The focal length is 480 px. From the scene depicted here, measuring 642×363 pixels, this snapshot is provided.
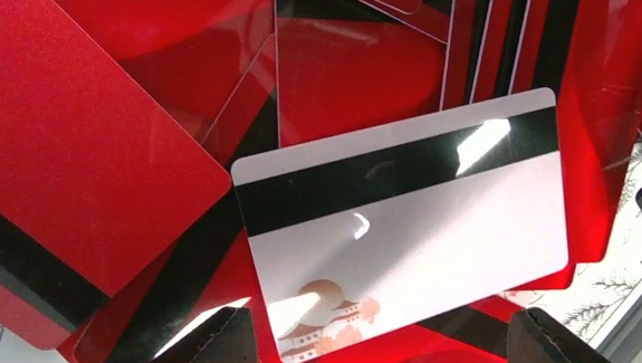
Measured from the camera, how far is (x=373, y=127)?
0.12m

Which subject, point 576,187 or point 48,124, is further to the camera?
point 576,187

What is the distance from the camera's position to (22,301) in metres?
0.11

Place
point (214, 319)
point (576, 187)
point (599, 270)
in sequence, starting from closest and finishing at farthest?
point (214, 319) → point (576, 187) → point (599, 270)

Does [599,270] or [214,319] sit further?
[599,270]

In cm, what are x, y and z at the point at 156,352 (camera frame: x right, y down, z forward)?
(-3.8, 3.9, 11.8)

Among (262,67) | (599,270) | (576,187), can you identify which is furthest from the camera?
(599,270)

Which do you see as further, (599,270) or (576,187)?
(599,270)

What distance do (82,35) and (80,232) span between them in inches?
1.60

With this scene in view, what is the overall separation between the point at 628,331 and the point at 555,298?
1.68 inches

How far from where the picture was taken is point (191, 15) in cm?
10.3

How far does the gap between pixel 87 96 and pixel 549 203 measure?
0.12 m

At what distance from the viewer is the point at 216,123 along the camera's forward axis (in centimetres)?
10.9

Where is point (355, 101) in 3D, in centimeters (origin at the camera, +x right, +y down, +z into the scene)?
(0.9, -1.9, 11.6)

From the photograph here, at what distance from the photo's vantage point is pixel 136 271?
0.11 metres

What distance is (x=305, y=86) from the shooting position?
11.2cm

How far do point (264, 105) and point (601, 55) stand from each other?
9.8 cm

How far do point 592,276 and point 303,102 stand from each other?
11.9 centimetres

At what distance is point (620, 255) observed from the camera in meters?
0.16

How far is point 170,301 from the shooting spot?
116 mm

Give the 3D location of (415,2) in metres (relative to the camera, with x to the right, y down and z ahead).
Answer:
(0.022, -0.042, 0.110)

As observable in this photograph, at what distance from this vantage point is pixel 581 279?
157mm
